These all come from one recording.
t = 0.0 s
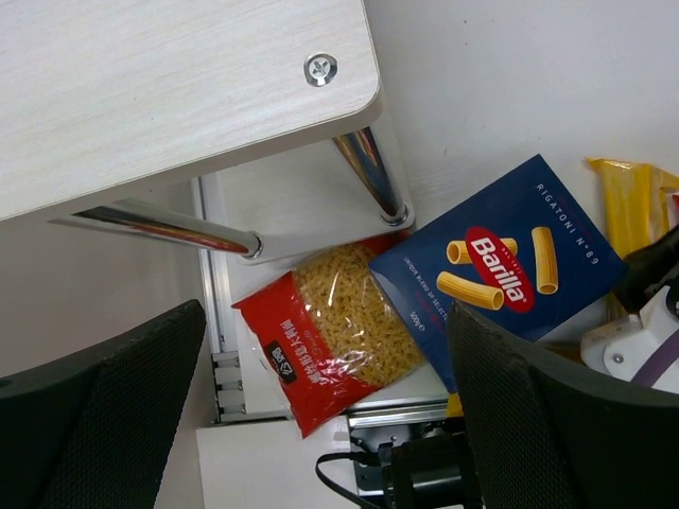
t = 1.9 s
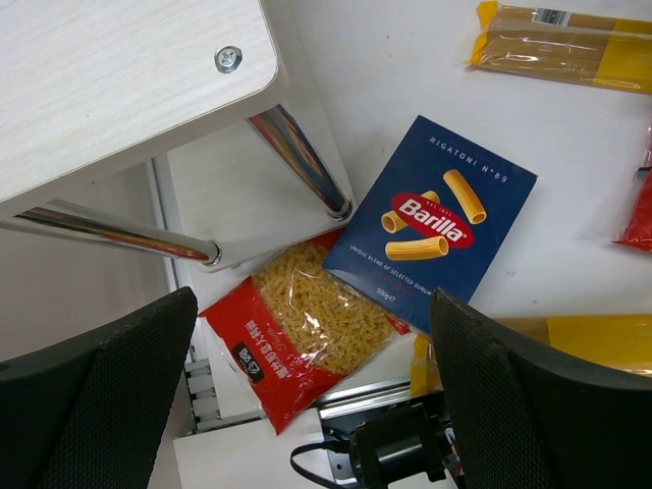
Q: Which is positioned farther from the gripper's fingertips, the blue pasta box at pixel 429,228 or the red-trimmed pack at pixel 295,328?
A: red-trimmed pack
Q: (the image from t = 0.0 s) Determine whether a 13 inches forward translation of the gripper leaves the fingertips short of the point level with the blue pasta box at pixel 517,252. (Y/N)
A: N
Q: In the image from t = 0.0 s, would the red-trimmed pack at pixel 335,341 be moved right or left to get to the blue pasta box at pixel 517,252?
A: right
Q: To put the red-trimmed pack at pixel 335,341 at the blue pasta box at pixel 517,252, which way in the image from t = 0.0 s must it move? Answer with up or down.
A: up
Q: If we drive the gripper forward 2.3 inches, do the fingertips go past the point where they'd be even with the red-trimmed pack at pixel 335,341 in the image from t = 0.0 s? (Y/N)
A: N
